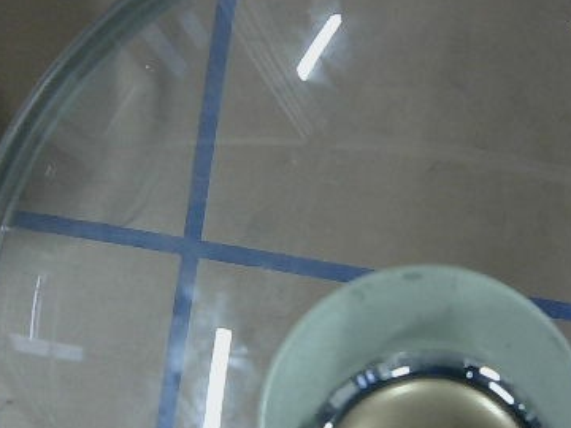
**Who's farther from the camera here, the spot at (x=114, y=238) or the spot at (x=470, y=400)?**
Out of the spot at (x=114, y=238) and the spot at (x=470, y=400), the one further from the camera is the spot at (x=114, y=238).

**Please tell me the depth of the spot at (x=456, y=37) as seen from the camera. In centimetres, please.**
The camera is separated from the spot at (x=456, y=37) by 34.8 cm.

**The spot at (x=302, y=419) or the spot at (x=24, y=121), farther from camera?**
Checking the spot at (x=302, y=419) against the spot at (x=24, y=121), the farther from the camera turns out to be the spot at (x=24, y=121).

